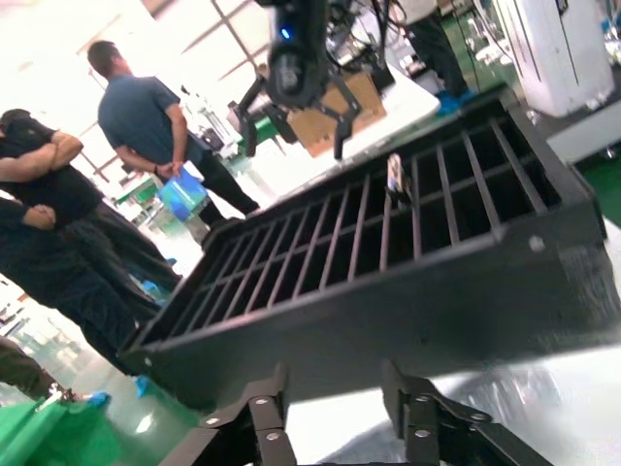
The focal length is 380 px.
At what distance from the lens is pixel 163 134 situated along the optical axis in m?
2.238

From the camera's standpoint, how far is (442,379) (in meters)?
0.402

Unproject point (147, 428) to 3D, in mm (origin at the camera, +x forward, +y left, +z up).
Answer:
(1866, 800, -976)

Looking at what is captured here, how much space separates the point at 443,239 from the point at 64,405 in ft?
3.259

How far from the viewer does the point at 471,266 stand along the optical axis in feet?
1.047

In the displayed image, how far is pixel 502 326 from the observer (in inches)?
13.79

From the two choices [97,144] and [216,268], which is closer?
[216,268]

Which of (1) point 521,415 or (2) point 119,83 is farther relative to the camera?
(2) point 119,83

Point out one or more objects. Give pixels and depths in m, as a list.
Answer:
- packaging [505, 393]: 0.362 m

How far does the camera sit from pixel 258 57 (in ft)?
20.667

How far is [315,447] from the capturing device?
422mm

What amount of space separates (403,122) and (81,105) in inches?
252.51

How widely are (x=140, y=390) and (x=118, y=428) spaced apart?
0.221 metres

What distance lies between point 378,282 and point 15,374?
2164mm

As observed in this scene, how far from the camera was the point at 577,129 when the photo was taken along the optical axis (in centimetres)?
138.7

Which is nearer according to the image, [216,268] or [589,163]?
[216,268]

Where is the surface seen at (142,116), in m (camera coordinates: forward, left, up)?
(2.179, 0.959, 0.658)

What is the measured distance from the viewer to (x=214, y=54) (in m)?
6.255
